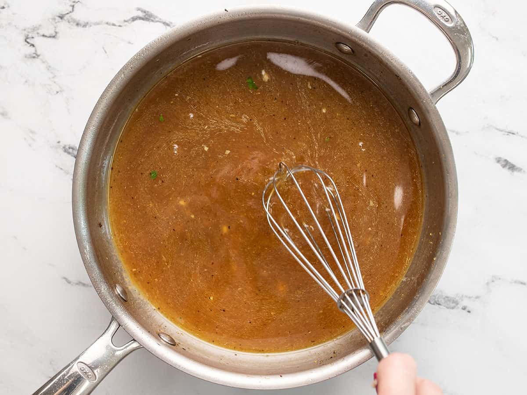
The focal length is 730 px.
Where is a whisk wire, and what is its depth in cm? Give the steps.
Position in the image: (323, 250)
Edges: (281, 162), (384, 356)
Size in pixels = sqrt((384 - 281)^2 + (356 - 162)^2) = 220 px
Physical size ≈ 15.6 cm
Distance = focal length * physical size / size in pixels = 730 * 15.6 / 220 = 51.8 cm
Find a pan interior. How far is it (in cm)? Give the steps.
Position in the image: (137, 301)
Edges: (81, 253), (445, 140)
Size in pixels = sqrt((445 - 81)^2 + (253 - 140)^2) = 381 px
Physical size ≈ 26.9 cm
Distance = focal length * physical size / size in pixels = 730 * 26.9 / 381 = 51.5 cm
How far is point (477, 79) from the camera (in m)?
0.542
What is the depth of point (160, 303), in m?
0.541
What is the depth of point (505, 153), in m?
0.544
